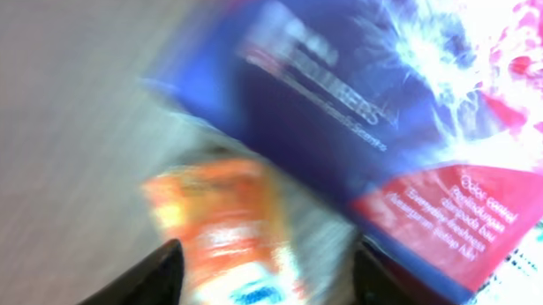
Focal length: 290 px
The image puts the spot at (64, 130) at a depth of 13 cm.
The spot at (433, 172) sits 9 cm from the camera.
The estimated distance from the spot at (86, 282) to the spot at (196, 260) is 7 cm.
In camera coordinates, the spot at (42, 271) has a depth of 14 cm.
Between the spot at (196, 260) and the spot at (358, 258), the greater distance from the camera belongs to the spot at (196, 260).
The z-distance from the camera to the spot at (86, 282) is 15 cm.
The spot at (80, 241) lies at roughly 14 cm from the camera.
